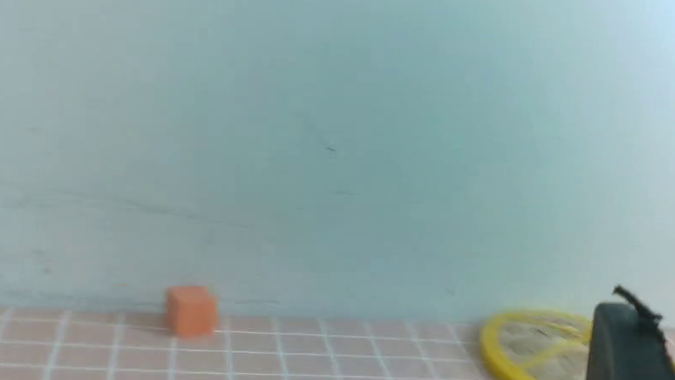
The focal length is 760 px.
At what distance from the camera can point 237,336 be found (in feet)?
2.200

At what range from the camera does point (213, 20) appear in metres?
0.653

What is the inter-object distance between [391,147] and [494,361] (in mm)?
213

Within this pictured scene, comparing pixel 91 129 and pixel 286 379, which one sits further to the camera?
pixel 91 129

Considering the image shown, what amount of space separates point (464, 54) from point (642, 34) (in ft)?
0.588

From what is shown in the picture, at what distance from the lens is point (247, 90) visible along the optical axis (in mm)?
672

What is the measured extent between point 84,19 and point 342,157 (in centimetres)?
24.2

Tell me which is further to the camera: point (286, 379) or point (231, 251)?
point (231, 251)

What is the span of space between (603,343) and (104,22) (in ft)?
1.997

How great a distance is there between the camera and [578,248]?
76.4 centimetres

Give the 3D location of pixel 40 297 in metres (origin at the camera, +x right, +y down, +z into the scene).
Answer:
(-0.254, 0.092, 0.697)

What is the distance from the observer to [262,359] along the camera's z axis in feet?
2.089

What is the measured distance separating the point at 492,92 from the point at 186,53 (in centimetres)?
27.5

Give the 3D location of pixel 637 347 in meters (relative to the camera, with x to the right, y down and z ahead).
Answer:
(0.039, 0.020, 0.097)

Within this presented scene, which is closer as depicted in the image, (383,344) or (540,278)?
(383,344)

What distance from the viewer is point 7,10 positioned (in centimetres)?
63.9

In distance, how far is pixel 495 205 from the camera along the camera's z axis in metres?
0.737

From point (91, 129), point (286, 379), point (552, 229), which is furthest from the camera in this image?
point (552, 229)

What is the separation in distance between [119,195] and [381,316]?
0.266 meters

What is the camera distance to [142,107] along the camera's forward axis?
0.667 m

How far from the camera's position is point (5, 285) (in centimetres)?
69.1

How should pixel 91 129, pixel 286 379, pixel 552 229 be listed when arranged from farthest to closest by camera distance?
pixel 552 229
pixel 91 129
pixel 286 379

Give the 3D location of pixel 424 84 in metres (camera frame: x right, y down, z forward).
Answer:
(0.079, -0.096, 0.691)
